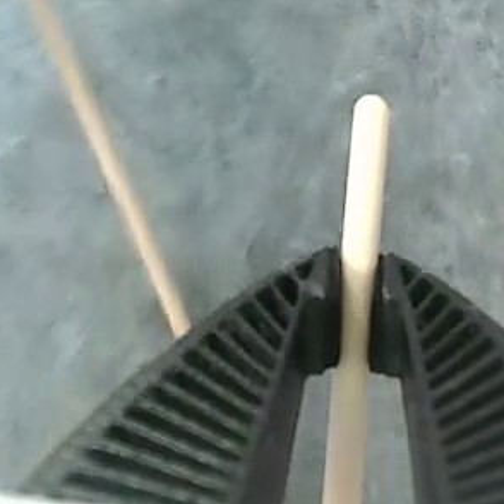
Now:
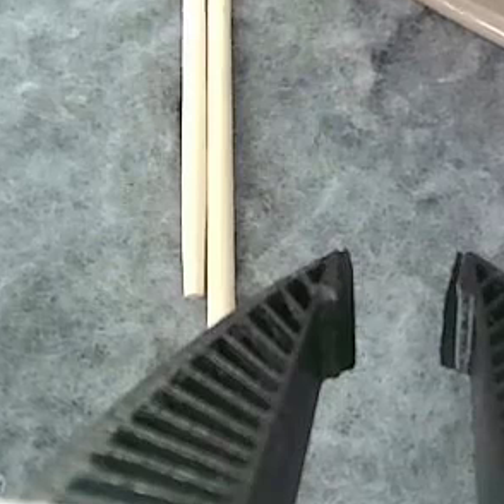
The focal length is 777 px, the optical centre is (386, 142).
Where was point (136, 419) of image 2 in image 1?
on the gripper
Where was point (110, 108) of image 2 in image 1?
hidden
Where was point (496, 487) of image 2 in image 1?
on the gripper
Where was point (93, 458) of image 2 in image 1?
on the gripper
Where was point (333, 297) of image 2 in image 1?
on the gripper
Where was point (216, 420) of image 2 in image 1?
on the gripper
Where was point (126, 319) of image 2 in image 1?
out of view
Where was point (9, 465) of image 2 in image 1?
out of view
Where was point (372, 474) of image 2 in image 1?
out of view
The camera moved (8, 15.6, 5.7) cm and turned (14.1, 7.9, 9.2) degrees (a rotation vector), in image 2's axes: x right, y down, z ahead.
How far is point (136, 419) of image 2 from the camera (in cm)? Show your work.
Same point in image 1: it moves with the camera, so can't triangulate
Estimated depth ≈ 9.2 cm
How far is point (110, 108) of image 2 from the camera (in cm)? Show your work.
Same point in image 1: hidden, so can't triangulate
Estimated depth ≈ 19.1 cm
